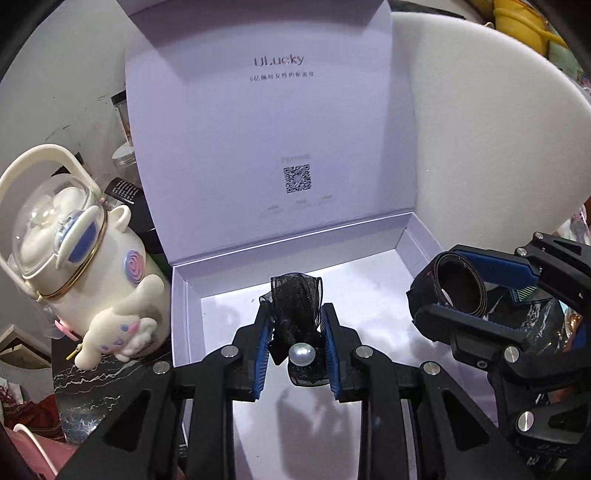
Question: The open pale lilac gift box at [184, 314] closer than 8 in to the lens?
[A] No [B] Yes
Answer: [B] Yes

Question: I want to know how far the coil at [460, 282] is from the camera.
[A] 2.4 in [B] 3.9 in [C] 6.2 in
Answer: [B] 3.9 in

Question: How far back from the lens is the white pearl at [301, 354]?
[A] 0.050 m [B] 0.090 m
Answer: [B] 0.090 m

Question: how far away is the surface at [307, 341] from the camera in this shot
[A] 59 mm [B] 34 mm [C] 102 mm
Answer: [C] 102 mm

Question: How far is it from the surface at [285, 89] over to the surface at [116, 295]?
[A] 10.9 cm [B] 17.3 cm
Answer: [B] 17.3 cm

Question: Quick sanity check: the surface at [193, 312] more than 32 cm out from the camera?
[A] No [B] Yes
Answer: [A] No

